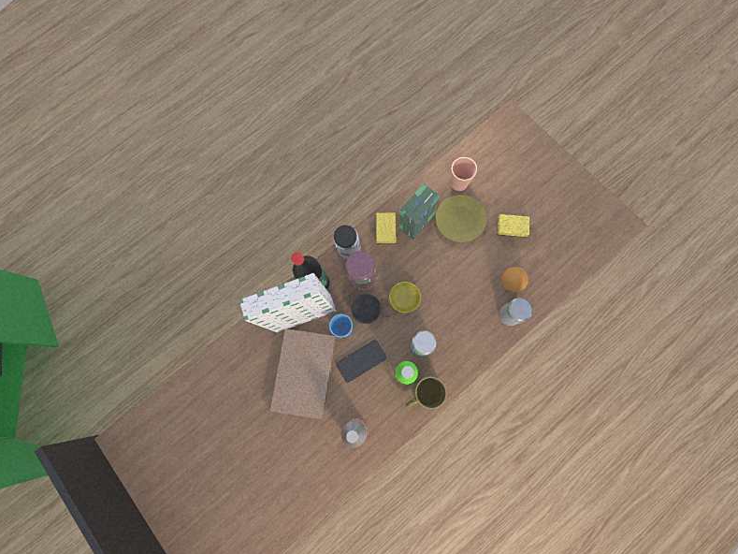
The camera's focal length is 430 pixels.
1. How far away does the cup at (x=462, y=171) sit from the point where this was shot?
Maybe 1.39 meters.
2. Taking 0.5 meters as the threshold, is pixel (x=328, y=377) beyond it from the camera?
Yes.
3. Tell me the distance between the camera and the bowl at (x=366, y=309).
Somewhere near 1.33 meters.
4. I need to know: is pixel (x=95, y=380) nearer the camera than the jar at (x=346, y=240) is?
No.
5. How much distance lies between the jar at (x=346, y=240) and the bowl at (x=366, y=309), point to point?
About 0.23 meters.
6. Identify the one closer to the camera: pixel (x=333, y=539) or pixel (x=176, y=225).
Pixel (x=333, y=539) is nearer the lens.
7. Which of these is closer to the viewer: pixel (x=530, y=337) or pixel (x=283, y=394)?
Pixel (x=283, y=394) is closer to the camera.
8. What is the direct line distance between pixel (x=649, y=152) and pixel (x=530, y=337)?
My estimate is 1.16 meters.
